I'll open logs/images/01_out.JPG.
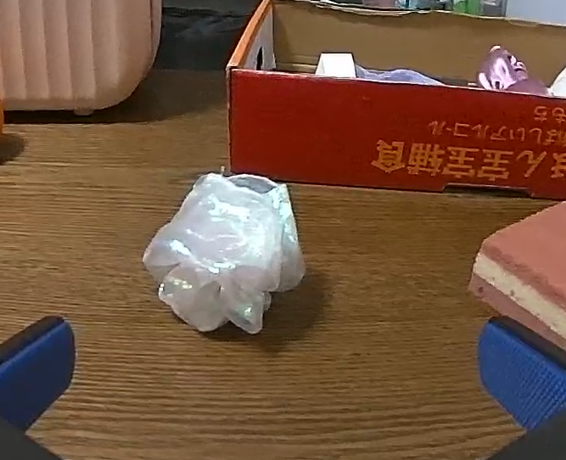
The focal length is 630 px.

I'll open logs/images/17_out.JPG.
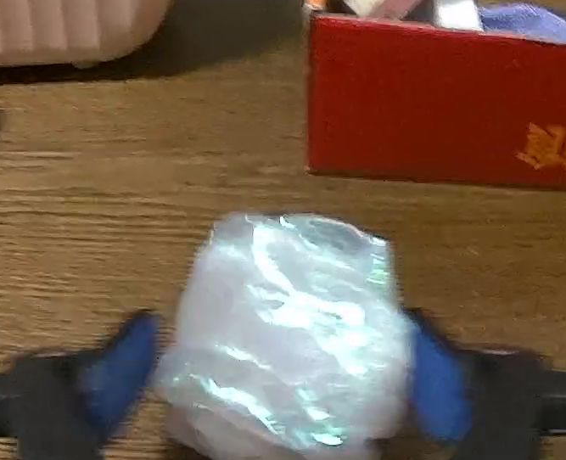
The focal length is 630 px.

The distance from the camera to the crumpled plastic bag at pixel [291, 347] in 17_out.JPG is 12.7 cm.
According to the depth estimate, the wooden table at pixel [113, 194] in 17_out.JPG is 25.3 cm from the camera.
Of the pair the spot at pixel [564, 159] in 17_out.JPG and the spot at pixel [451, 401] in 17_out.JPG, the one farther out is the spot at pixel [564, 159] in 17_out.JPG.
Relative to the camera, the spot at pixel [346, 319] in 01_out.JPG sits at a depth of 28.5 cm.
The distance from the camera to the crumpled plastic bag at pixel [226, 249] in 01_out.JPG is 24.0 cm.
